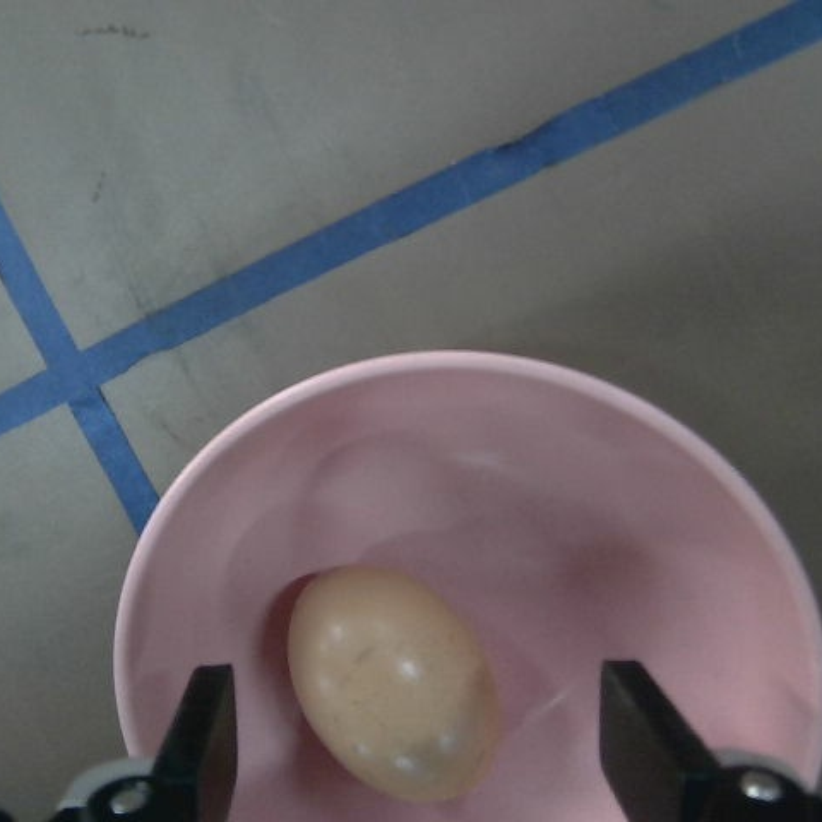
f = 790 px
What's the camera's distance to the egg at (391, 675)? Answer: 17.1 cm, roughly.
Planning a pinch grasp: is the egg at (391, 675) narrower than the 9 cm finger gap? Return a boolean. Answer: True
